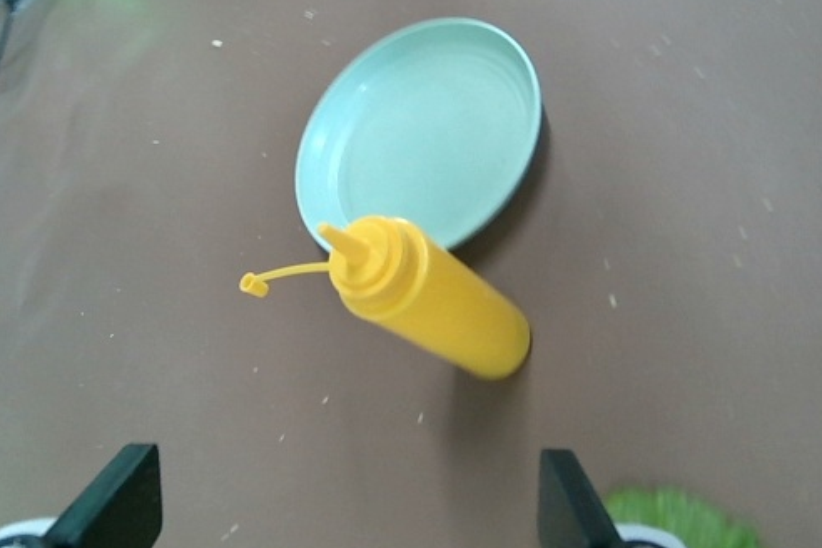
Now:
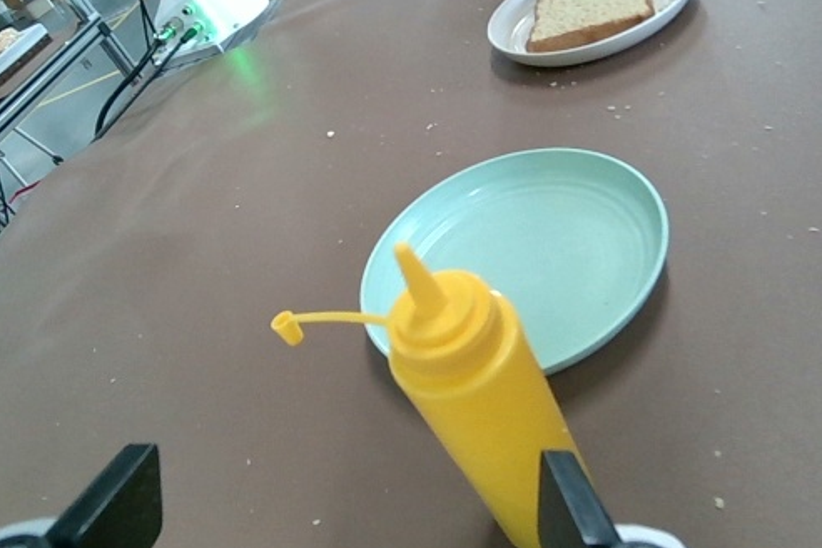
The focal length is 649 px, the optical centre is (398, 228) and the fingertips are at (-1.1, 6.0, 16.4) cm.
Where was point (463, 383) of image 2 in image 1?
[401, 300]
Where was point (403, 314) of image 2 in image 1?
[339, 267]
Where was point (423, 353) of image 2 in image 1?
[364, 292]
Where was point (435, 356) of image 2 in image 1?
[373, 292]
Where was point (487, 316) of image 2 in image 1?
[402, 250]
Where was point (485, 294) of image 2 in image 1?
[395, 231]
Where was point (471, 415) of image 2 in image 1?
[415, 317]
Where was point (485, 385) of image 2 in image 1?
[418, 296]
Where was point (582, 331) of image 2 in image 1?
[487, 192]
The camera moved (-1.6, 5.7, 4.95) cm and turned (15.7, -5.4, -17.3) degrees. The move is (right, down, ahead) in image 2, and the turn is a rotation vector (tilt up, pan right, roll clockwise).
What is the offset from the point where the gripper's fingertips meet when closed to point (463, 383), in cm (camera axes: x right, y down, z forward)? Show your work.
In image 1: (401, 300)
Lens distortion: small
With the camera's turn undone = (401, 300) rotated by (-15.7, 5.4, 17.3) degrees = (413, 495)
Parallax in y = 495 - 383 = 112 px
Pixels from centre = 495 - 228 = 267 px
Depth = (focal length × move down - pixels from centre × move ahead) / parallax = (649 × 5.7 - 267 × 4.95) / 112 = (3699.3 - 1321.65) / 112 = 2377.65 / 112 = 21.2 cm
Right of the camera = (x - centre x) × depth / focal length = (463 - 398) × 21.2 / 649 = 2.1 cm
Down from the camera = (y - centre y) × depth / focal length = (383 - 228) × 21.2 / 649 = 5.1 cm
From the fingertips = (right, down, depth) - fingertips = (2.1, 5.1, 21.2) - (-1.1, 6.0, 16.4) = (3.2, -0.9, 4.8) cm
Between the fingers? no
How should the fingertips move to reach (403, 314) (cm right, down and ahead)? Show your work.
In image 1: (339, 267)
Lens distortion: small
With the camera's turn undone = (339, 267) rotated by (-15.7, 5.4, 17.3) degrees = (361, 438)
Parallax in y = 438 - 314 = 124 px
Pixels from centre = 438 - 228 = 210 px
Depth = (focal length × move down - pixels from centre × move ahead) / parallax = (649 × 5.7 - 210 × 4.95) / 124 = (3699.3 - 1039.5) / 124 = 2659.8 / 124 = 21.5 cm
Right of the camera = (x - centre x) × depth / focal length = (403 - 398) × 21.5 / 649 = 0.2 cm
Down from the camera = (y - centre y) × depth / focal length = (314 - 228) × 21.5 / 649 = 2.8 cm
From the fingertips = (right, down, depth) - fingertips = (0.2, 2.8, 21.5) - (-1.1, 6.0, 16.4) = (1.3, -3.2, 5.1) cm
Between the fingers? no
